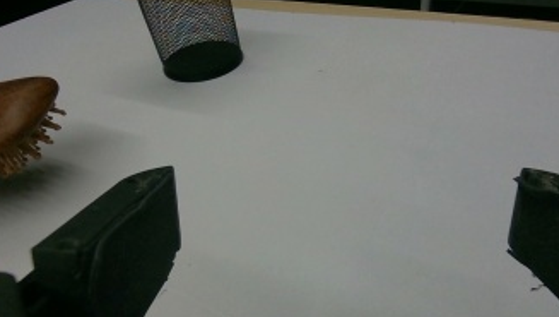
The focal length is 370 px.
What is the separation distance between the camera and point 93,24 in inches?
21.13

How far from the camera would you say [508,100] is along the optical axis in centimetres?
27.9

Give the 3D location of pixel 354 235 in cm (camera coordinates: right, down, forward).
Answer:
(4.2, 4.3, 20.5)

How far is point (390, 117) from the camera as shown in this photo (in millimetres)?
282

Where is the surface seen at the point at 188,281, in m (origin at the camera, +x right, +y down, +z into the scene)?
(-0.047, 0.065, 0.199)

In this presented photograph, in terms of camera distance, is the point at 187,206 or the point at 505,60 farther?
the point at 505,60

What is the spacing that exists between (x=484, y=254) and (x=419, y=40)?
0.263m

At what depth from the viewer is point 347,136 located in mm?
272

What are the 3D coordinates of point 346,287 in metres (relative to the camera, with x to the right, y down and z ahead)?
(0.033, 0.064, 0.182)

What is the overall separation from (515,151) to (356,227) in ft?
0.408

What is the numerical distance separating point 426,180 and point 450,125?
0.063m

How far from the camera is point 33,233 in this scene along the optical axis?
241 millimetres

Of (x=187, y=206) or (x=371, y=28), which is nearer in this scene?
(x=187, y=206)

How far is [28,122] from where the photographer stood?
0.825 ft

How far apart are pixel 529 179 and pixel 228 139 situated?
9.05 inches

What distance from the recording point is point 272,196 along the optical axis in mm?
237

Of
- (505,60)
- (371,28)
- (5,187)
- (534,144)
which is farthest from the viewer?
(371,28)

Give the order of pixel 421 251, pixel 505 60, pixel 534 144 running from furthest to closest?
pixel 505 60 > pixel 534 144 > pixel 421 251

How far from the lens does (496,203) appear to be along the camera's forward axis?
20.6 cm

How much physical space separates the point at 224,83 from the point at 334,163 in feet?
0.522

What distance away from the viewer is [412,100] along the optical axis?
295 millimetres

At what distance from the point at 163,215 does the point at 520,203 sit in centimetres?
8.1

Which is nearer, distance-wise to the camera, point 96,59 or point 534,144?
point 534,144
